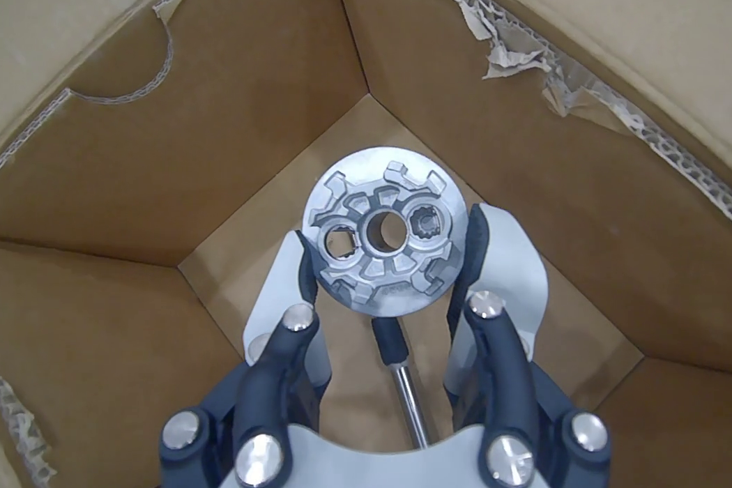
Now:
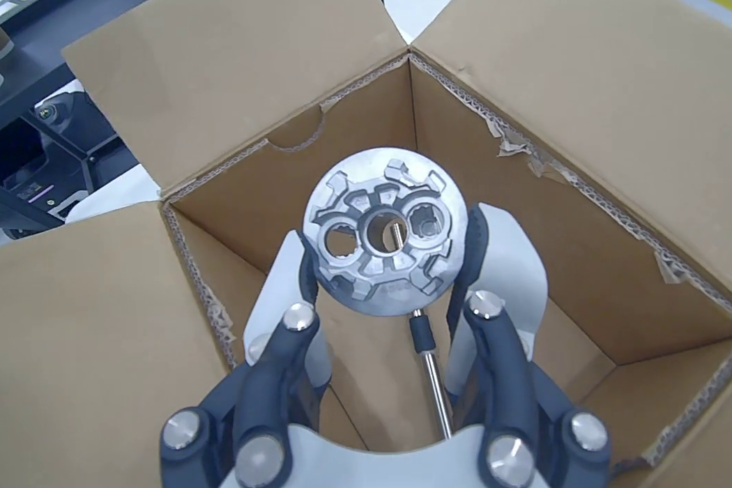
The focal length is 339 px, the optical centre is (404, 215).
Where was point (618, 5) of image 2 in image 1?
out of view
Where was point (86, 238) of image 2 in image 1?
out of view
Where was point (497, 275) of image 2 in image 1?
moved
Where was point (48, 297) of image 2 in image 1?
out of view
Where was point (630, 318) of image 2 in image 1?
[689, 322]
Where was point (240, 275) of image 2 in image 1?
[114, 293]
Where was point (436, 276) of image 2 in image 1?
moved
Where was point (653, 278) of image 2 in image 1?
out of view
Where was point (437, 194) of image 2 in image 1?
moved
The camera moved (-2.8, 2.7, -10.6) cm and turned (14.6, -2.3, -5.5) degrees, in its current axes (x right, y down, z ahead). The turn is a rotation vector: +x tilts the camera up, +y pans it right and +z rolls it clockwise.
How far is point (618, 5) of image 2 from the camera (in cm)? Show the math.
Same point in image 1: out of view, so can't triangulate
Estimated depth ≈ 20.8 cm
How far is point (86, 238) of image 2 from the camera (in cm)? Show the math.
Same point in image 1: out of view, so can't triangulate
Estimated depth ≈ 20.7 cm
